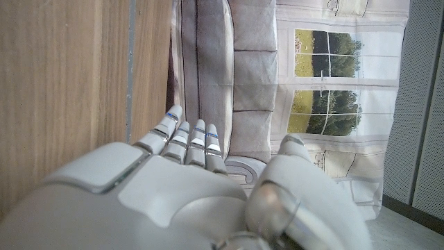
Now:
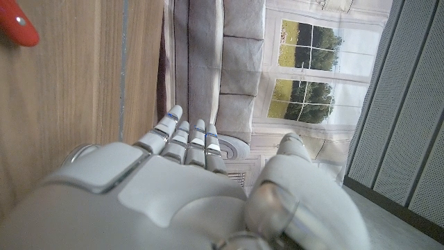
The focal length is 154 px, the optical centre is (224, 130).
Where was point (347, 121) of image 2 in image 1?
[379, 130]
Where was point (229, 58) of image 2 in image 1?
[241, 73]
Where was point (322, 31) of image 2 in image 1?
[338, 37]
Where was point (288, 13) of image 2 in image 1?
[300, 22]
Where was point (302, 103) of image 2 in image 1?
[326, 114]
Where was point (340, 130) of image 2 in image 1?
[373, 141]
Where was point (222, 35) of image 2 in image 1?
[232, 50]
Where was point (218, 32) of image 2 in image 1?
[228, 48]
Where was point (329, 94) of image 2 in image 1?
[354, 102]
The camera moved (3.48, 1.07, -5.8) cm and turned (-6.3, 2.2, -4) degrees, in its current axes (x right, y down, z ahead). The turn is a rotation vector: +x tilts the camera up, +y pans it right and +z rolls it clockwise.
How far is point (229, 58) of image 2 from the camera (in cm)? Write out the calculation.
Same point in image 1: (241, 73)
Lens distortion: small, but non-square pixels can throw off triangulation
Depth by eye ≈ 55.0 cm
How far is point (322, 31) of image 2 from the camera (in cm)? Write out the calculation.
Same point in image 1: (338, 37)
Lens distortion: small, but non-square pixels can throw off triangulation
Depth by eye ≈ 57.5 cm
